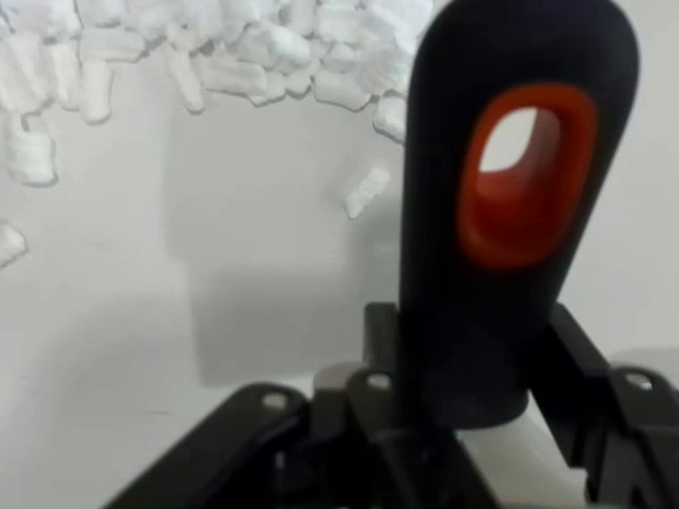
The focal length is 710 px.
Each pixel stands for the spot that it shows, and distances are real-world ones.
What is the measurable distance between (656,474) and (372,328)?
0.07 meters

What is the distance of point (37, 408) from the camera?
1.231ft

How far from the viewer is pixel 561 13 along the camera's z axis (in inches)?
3.93

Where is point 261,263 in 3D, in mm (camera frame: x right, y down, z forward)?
(-41, 5, 374)

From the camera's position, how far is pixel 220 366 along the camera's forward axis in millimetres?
386

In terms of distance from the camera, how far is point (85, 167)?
0.34 meters

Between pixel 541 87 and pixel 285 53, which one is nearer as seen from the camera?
pixel 541 87

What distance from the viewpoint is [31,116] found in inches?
13.07

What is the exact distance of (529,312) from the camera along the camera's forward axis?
0.14 m

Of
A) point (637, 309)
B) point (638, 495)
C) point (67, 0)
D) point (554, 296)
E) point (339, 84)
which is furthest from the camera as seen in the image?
point (637, 309)

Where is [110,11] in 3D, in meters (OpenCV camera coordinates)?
(-0.104, -0.111, 0.324)

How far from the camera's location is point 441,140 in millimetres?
113

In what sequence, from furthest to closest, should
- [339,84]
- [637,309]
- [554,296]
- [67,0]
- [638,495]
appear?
1. [637,309]
2. [339,84]
3. [67,0]
4. [554,296]
5. [638,495]

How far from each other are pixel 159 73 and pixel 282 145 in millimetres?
67

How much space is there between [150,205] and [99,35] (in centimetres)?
8.3

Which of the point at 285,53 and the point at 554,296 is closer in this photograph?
the point at 554,296

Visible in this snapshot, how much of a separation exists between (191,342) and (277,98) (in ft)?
0.45

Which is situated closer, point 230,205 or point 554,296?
point 554,296

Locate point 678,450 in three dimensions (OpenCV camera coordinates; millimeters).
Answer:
(47, 27, 99)

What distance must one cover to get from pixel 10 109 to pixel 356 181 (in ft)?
0.56

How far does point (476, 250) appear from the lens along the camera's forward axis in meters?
0.13

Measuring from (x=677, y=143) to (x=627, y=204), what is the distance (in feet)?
0.14

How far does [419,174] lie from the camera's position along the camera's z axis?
121 mm
